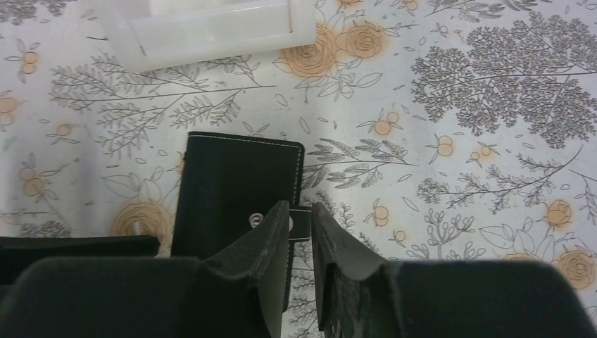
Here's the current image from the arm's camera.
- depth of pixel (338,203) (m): 0.208
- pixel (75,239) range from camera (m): 0.156
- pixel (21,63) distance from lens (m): 0.210
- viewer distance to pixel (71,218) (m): 0.198
